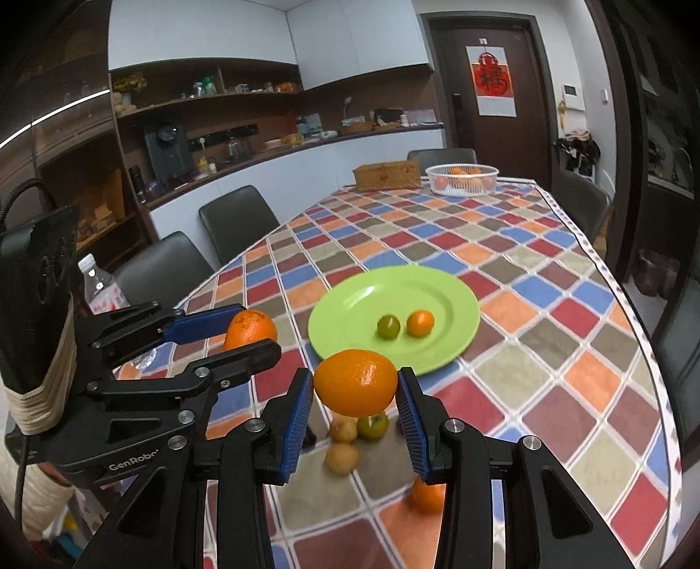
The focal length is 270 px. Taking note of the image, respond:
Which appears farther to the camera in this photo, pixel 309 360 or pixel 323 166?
pixel 323 166

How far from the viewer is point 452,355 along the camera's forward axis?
0.848ft

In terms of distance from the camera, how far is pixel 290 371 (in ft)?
1.020

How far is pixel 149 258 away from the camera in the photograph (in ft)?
2.492

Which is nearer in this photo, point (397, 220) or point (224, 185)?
point (397, 220)

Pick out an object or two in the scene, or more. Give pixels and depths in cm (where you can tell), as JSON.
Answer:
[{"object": "small green fruit", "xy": [388, 326], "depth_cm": 31.0}, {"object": "water bottle", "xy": [103, 291]}, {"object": "small orange fruit", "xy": [420, 323], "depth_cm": 29.9}, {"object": "green plate", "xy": [350, 315], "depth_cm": 36.9}]

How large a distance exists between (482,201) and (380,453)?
754mm

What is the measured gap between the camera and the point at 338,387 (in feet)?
0.345

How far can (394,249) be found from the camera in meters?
0.526

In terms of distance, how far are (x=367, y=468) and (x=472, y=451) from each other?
0.564 ft

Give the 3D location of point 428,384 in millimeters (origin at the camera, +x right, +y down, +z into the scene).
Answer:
(75, 84, 259)

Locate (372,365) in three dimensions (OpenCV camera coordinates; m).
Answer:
(0.007, 0.026, 0.108)

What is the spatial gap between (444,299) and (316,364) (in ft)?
0.613

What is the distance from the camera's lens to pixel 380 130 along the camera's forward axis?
1.729m

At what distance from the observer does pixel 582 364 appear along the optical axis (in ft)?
0.712

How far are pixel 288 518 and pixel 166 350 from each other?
37.6 centimetres

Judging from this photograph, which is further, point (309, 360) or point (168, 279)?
point (168, 279)

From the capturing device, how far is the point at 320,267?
1.719 feet
